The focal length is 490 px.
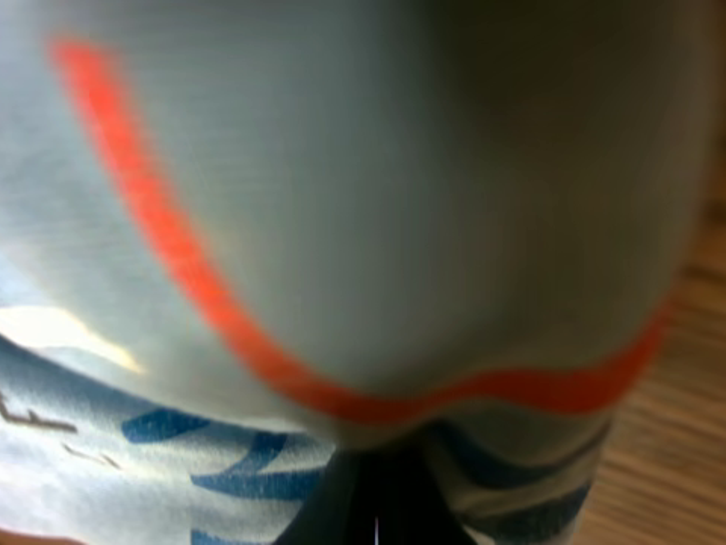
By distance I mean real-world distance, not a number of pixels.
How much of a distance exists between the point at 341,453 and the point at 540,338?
3.6cm

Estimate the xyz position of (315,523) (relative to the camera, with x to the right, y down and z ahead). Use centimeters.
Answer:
(-0.6, 3.0, 5.9)

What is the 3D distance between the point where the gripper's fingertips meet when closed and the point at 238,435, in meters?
0.028

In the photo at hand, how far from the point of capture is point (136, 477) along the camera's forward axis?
0.378ft

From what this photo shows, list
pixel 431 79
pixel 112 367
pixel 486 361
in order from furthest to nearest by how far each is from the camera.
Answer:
pixel 112 367 → pixel 486 361 → pixel 431 79

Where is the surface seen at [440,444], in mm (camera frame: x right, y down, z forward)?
(14, 31, 88)

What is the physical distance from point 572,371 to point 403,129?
0.049 m

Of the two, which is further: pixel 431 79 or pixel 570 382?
pixel 570 382

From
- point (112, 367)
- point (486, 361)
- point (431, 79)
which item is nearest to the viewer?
point (431, 79)

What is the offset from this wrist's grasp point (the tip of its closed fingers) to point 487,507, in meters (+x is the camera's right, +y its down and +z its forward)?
(0.023, 0.012, 0.002)

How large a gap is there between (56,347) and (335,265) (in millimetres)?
68

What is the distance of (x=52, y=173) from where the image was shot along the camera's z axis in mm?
81

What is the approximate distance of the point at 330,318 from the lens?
0.077m

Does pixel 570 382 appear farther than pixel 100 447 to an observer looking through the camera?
No

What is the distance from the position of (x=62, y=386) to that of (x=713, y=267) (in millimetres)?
122

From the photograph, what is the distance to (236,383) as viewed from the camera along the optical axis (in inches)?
3.62

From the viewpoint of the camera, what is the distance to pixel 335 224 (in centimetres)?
6.9

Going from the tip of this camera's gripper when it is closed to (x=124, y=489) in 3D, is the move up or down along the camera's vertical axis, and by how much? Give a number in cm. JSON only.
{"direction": "down", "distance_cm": 1.8}

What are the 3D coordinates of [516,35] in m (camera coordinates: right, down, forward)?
(0.017, -0.026, 0.054)

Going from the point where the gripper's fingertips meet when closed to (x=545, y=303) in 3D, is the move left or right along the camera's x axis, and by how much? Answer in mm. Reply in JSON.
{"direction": "right", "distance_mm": 24}

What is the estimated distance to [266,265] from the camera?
75mm

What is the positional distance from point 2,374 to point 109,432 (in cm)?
2.7

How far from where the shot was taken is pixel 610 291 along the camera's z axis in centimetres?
7.0

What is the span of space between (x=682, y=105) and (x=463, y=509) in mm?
79

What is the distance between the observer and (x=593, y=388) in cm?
8.2

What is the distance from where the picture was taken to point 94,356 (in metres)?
0.100

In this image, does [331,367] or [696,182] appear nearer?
[696,182]
